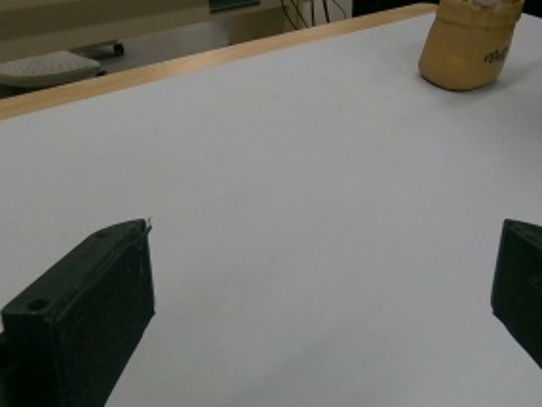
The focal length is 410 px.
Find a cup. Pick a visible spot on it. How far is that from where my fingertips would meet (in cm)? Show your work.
Where the fingertips would meet: at (315, 243), depth ≈ 11.4 cm
Cup: at (468, 46), depth ≈ 37.3 cm
Ahead = object depth - fingertip depth = 37.3 - 11.4 = 25.9 cm
Right of the fingertips ≈ 16.2 cm
Down from the fingertips ≈ -16.2 cm
Total distance = sqrt(ahead^2 + right^2 + down^2) = sqrt(25.9^2 + 16.2^2 + (-16.2)^2) = 34.6 cm
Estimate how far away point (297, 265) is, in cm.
23.5
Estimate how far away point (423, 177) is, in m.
0.296
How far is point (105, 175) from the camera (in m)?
0.298
